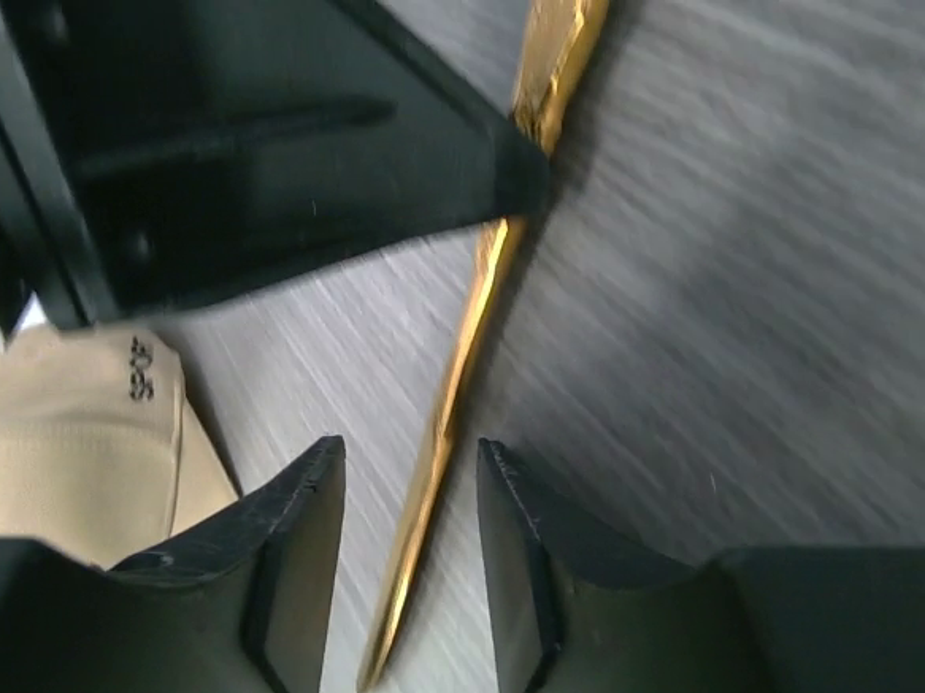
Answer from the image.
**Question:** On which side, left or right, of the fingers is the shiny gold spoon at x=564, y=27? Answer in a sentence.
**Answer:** To line up with the shiny gold spoon at x=564, y=27, the gripper must shift right.

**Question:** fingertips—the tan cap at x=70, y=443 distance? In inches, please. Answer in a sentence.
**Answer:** Measured at the fingertips, my distance to the tan cap at x=70, y=443 is 8.6in.

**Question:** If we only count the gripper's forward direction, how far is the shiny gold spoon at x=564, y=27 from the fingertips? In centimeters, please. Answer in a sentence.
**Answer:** The approach depth from the fingertips to the shiny gold spoon at x=564, y=27 is about 4.2cm.

